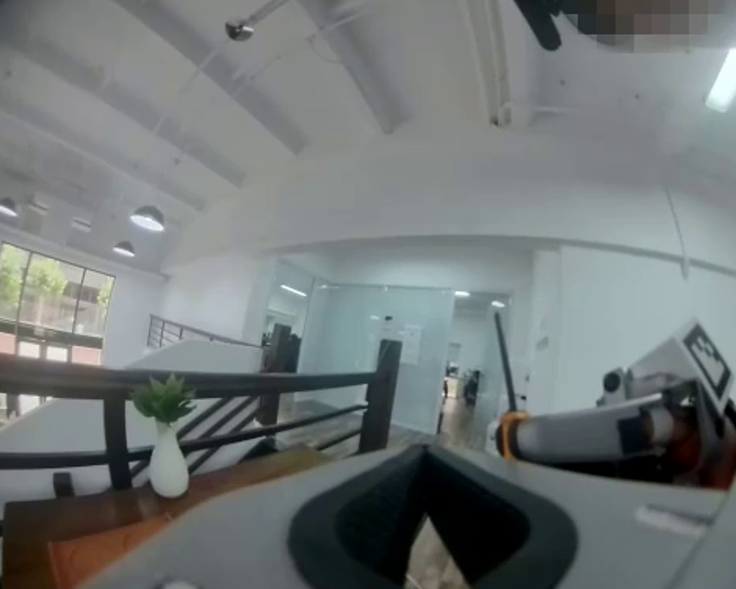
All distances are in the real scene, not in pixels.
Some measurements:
I want to know how far the point at (494, 409) is from the point at (545, 445). 392 cm
Which is nearest the camera out of the point at (334, 270) and the point at (494, 409)? the point at (494, 409)
Going by depth from the camera, is the point at (545, 445) the nearer one relative to the point at (307, 331)? yep
camera to the point at (432, 336) distance pls 380 cm
does the point at (389, 336) sit further than 970 cm away from the lens nope
Estimate the camera's range to the point at (373, 365). 415 cm
